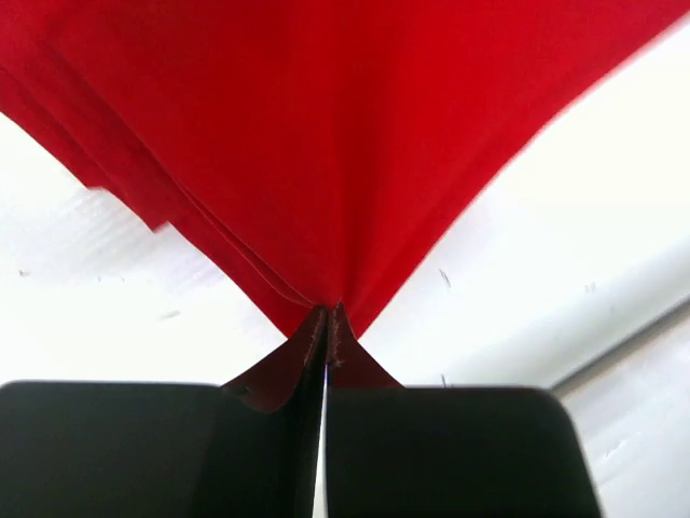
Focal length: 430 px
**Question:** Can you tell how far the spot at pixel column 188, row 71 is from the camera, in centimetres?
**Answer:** 14.9 centimetres.

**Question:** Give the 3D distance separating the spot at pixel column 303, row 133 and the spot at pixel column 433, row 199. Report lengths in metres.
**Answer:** 0.074 metres.

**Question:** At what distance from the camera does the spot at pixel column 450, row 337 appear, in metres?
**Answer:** 0.266 metres.

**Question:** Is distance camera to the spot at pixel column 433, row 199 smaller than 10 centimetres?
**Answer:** Nope.

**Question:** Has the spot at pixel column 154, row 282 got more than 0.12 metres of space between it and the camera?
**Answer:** Yep.

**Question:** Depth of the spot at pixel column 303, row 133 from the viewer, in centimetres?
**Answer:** 17.3 centimetres.

